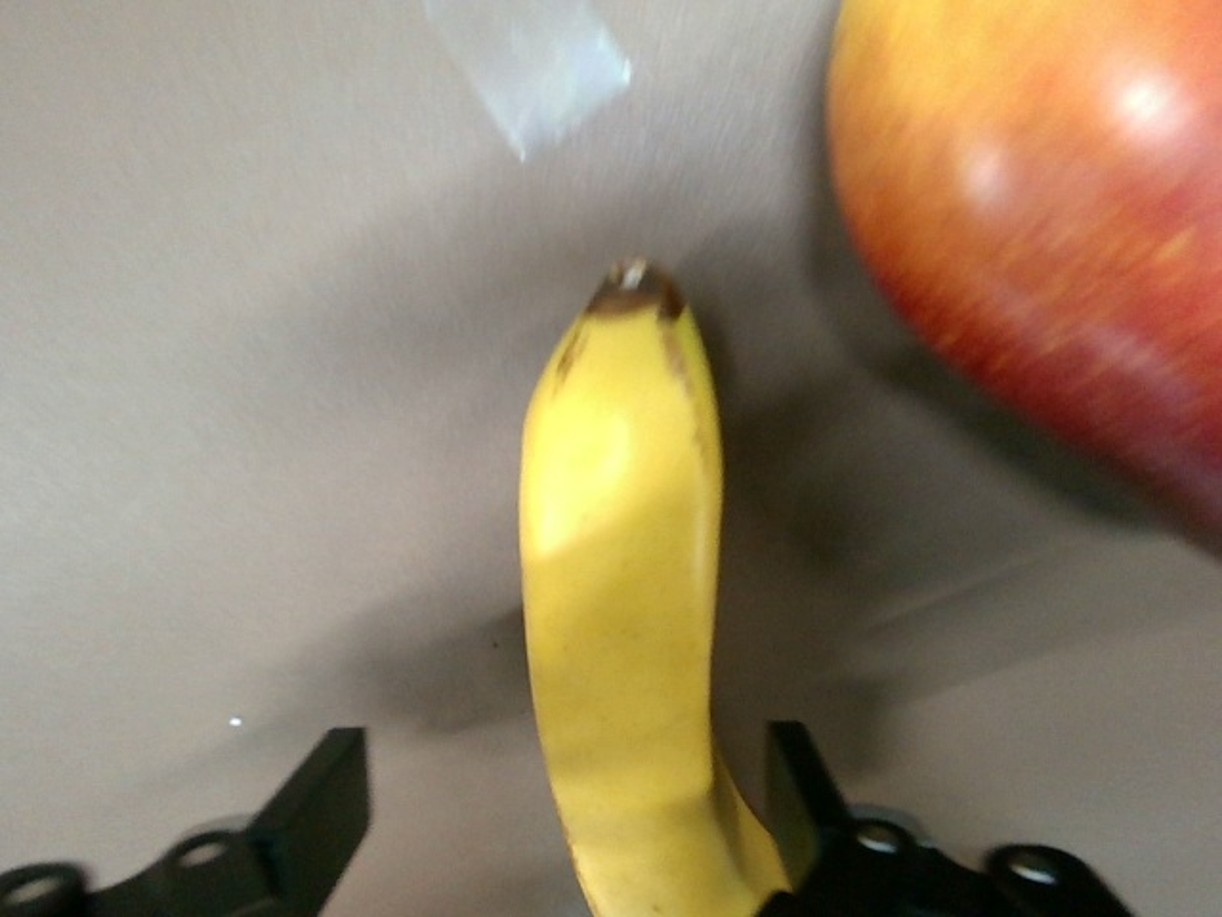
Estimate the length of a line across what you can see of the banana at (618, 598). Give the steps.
Real size ≈ 3.3 cm
Edges: (525, 612), (714, 584)
Size in pixels = sqrt((714 - 525)^2 + (612 - 584)^2) = 191 px
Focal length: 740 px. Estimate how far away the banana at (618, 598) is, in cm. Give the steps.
Depth = focal length * real size / size in pixels = 740 * 3.3 / 191 = 12.8 cm
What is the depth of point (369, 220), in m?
0.14
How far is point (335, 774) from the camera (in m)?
0.14
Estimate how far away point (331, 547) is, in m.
0.16
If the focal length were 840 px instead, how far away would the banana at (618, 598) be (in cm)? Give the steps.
Depth = focal length * real size / size in pixels = 840 * 3.3 / 191 = 14.5 cm
